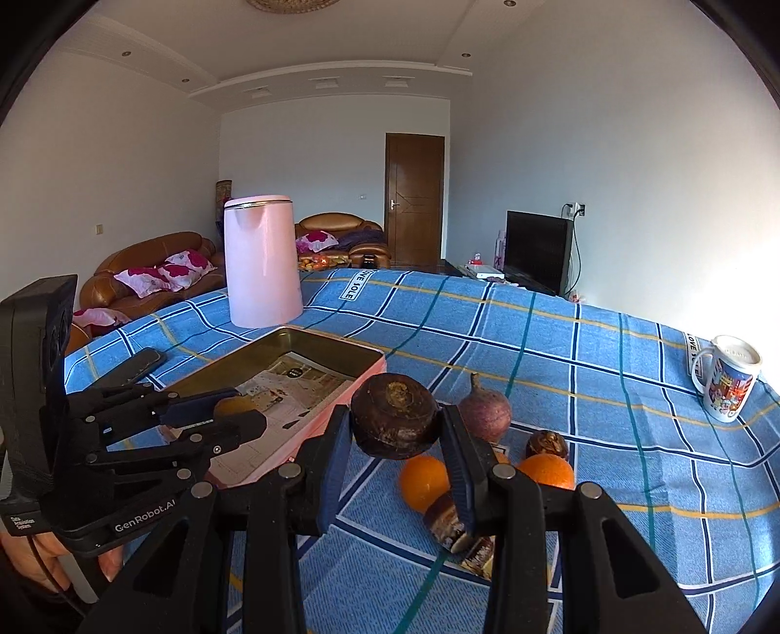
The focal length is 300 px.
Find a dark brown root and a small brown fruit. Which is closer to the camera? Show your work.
Dark brown root: at (395, 422), depth ≈ 10.9 cm
Small brown fruit: at (547, 445), depth ≈ 20.8 cm
Depths: 10.9 < 20.8
Answer: dark brown root
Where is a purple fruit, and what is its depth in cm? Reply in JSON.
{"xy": [485, 407], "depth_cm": 22.7}
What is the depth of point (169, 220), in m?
2.664
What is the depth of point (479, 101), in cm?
252.1
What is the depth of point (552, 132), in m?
1.477
